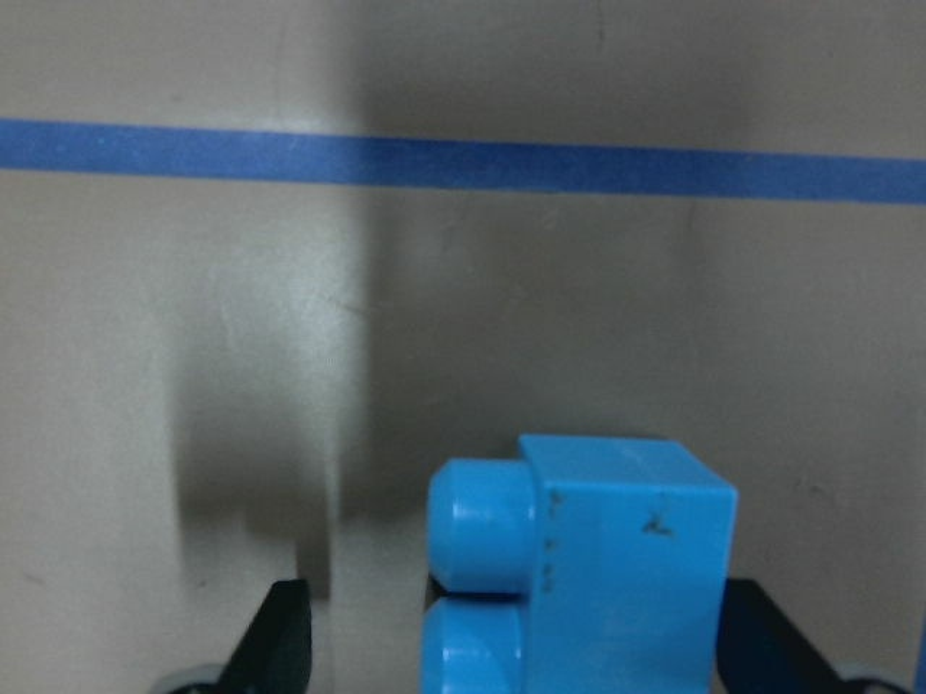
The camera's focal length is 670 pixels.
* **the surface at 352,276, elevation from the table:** 0 millimeters
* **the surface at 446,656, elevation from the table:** 24 millimeters
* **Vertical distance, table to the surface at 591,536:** 31 millimeters
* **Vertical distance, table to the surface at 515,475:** 21 millimeters
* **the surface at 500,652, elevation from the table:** 26 millimeters
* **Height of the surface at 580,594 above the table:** 31 millimeters
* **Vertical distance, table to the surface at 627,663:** 31 millimeters
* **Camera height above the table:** 146 millimeters
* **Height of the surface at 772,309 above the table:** 0 millimeters
